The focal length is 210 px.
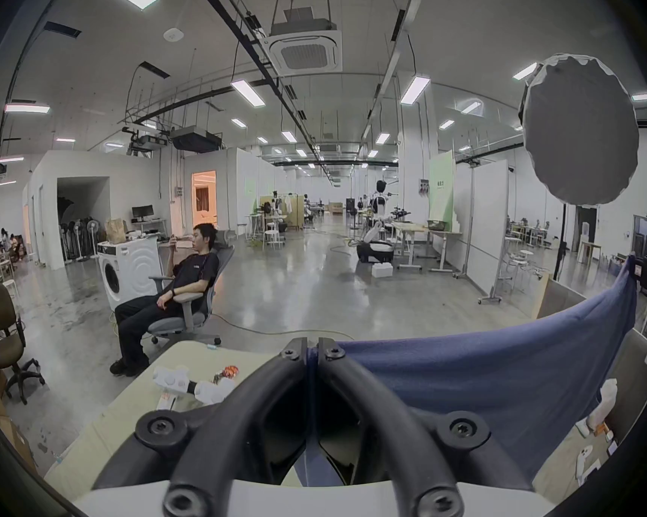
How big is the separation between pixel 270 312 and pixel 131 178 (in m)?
6.547

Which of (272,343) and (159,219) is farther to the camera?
(159,219)

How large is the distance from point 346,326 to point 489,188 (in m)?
2.579

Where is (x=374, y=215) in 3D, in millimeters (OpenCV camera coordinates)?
(963, -810, 3887)

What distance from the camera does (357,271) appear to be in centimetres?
362.8

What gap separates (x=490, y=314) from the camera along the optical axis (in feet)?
6.391

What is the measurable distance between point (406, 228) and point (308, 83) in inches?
202.10

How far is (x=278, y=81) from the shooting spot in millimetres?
3365

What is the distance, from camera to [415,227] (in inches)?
139.74

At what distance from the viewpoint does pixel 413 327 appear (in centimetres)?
193.8

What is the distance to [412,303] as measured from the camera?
2433mm

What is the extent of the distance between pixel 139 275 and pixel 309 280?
2.307 m

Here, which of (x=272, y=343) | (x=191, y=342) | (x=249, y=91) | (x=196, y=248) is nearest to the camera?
(x=191, y=342)

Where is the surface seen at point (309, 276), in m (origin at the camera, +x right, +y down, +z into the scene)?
(-0.224, 0.292, 3.388)

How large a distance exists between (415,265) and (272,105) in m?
5.927

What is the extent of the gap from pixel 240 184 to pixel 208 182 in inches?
48.08

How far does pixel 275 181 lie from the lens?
6.713 m

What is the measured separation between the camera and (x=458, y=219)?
3.278 metres

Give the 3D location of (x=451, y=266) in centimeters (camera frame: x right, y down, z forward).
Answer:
(240.9, 17.6, 356.8)

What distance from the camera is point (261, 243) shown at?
5483 mm

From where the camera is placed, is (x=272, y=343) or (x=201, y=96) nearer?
(x=272, y=343)

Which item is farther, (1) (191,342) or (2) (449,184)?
(2) (449,184)

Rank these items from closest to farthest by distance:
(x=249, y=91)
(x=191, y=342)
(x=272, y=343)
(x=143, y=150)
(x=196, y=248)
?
(x=191, y=342) → (x=196, y=248) → (x=272, y=343) → (x=249, y=91) → (x=143, y=150)
